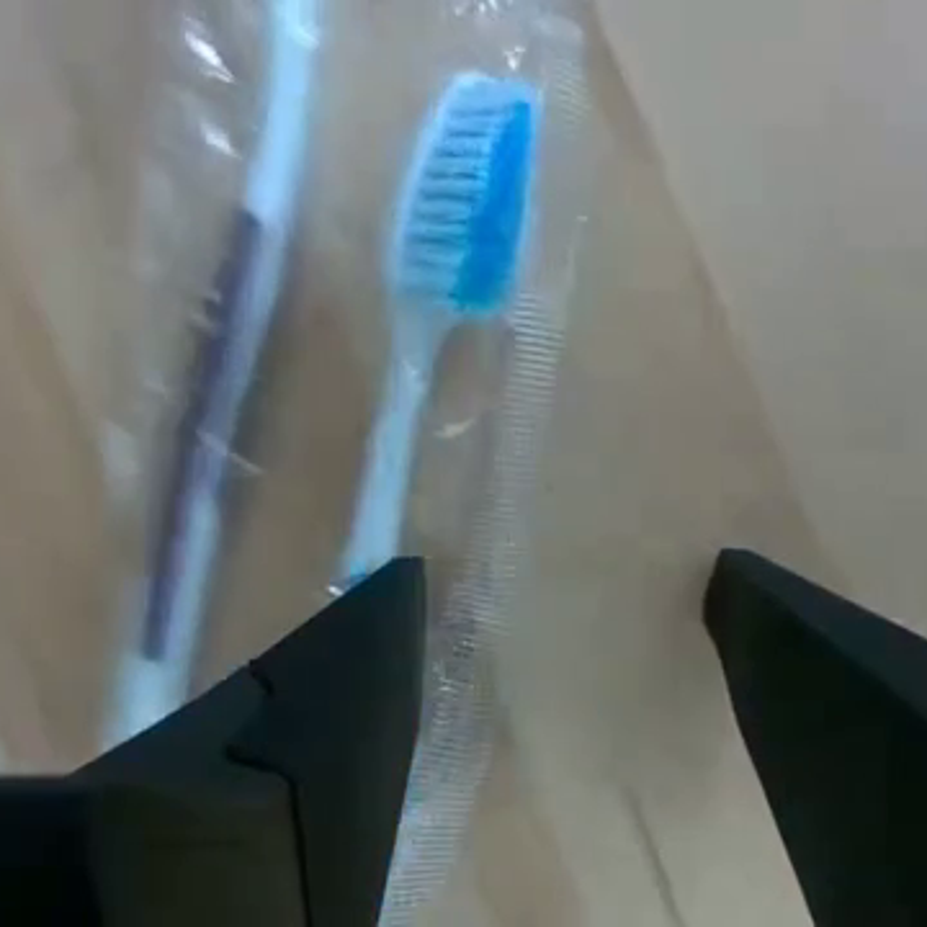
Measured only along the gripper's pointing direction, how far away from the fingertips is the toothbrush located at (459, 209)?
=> 12 millimetres
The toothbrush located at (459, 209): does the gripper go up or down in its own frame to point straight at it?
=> up
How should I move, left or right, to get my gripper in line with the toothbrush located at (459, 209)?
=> left
